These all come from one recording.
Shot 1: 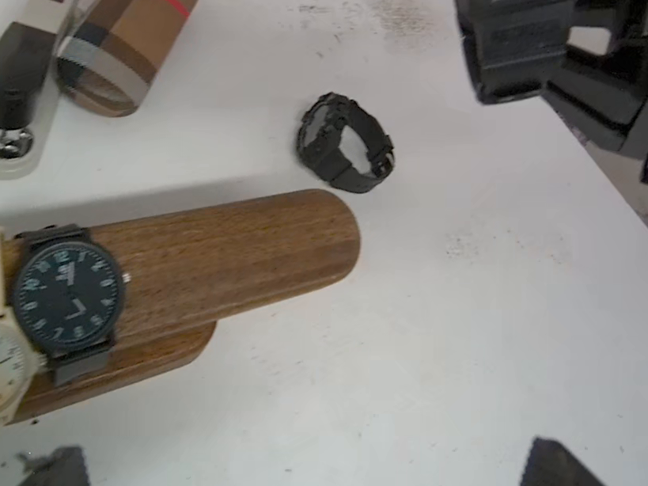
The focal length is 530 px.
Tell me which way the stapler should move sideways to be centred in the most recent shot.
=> right
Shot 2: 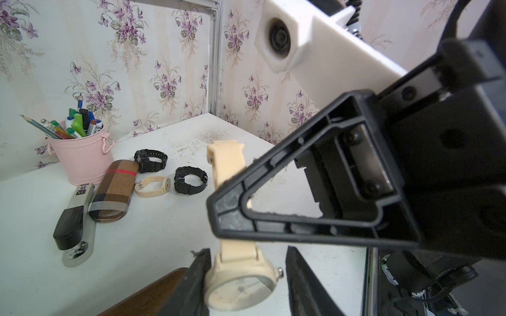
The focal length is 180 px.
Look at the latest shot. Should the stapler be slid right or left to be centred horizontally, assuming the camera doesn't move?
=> right
